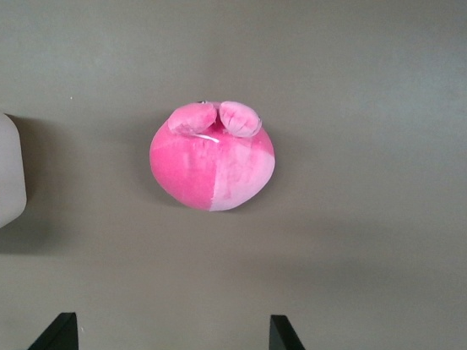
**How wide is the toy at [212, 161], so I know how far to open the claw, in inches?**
approx. 7.2 in

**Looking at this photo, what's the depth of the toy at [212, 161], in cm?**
approx. 43.2 cm

